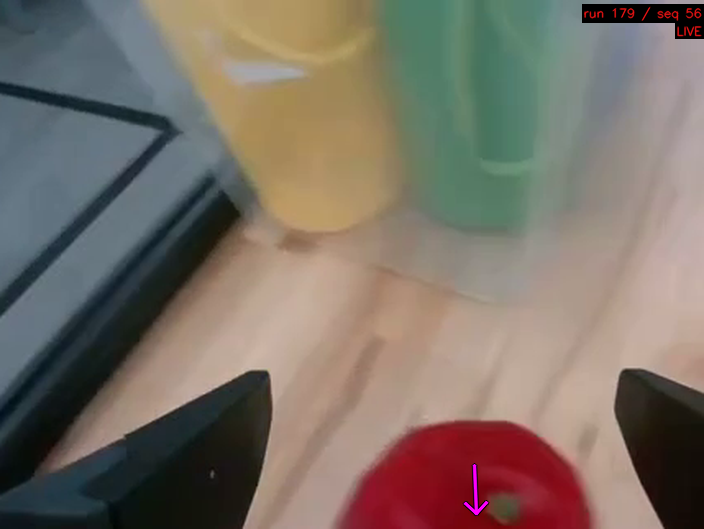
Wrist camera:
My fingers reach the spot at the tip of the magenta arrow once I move 0 cm right, 2 cm down and 1 cm back.
